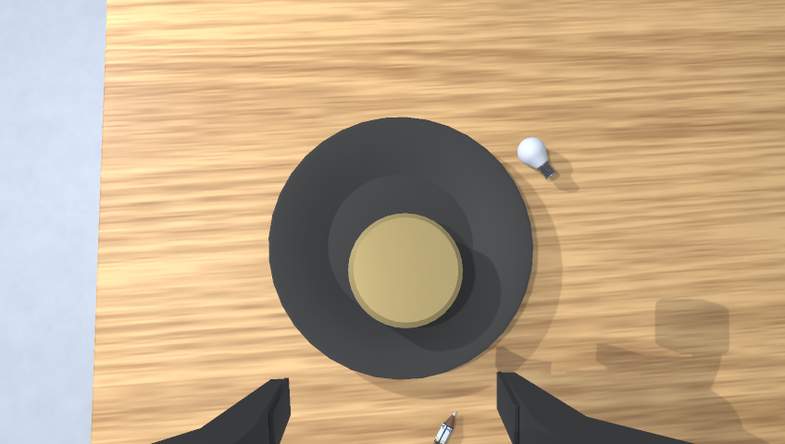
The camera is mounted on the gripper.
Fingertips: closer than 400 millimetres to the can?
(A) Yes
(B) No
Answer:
(A) Yes
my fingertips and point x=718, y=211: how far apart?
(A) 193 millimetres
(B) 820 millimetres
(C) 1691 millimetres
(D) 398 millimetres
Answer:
(D) 398 millimetres
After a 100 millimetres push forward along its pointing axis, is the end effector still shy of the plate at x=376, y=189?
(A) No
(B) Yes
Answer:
(B) Yes
